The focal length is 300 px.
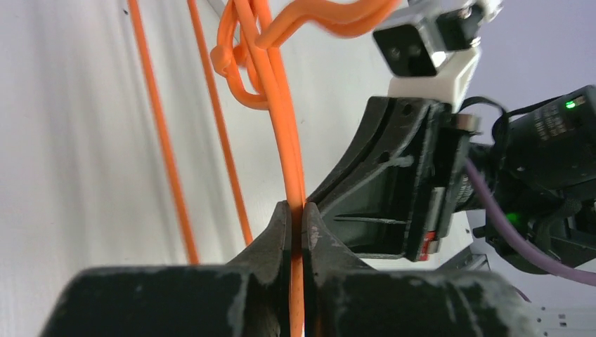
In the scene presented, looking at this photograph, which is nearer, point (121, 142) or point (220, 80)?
point (121, 142)

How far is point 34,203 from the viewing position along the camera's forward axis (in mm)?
233

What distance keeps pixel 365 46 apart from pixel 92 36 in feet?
1.618

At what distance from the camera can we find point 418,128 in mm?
179

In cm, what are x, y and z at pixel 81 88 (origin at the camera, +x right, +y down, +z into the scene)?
(-20.0, -7.3, 27.1)

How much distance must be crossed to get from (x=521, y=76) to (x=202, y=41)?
71.9 centimetres

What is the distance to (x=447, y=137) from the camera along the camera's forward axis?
0.605 ft

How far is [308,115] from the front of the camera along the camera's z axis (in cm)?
46.3

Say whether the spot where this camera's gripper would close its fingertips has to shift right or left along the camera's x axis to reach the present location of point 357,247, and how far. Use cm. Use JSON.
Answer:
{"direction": "right", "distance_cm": 3.6}

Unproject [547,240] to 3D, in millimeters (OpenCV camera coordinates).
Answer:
(188, 55, 231)

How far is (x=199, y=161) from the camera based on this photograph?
0.331 metres

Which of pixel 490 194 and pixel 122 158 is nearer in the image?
pixel 490 194

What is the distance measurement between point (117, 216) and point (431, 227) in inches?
10.16

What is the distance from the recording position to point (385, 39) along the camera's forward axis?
20.5 cm

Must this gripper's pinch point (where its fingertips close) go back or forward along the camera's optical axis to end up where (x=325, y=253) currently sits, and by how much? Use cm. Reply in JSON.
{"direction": "back", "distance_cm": 6.5}

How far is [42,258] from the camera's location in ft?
0.754

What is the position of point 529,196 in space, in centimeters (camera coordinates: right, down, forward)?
(17.6, 2.1, 23.4)

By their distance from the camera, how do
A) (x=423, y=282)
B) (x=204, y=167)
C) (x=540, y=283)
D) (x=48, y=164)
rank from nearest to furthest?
(x=423, y=282) < (x=48, y=164) < (x=204, y=167) < (x=540, y=283)

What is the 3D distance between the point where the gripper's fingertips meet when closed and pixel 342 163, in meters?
0.061

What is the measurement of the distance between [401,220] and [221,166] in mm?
223

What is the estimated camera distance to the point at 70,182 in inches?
9.90

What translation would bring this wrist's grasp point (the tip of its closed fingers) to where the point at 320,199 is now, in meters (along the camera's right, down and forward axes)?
(0.012, -0.001, 0.034)

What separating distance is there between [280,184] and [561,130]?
28.7cm

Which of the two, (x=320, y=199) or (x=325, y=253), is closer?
(x=325, y=253)

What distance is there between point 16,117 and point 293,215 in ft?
0.842

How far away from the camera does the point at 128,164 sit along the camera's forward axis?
11.16 inches

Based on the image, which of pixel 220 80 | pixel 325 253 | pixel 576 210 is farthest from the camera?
pixel 220 80
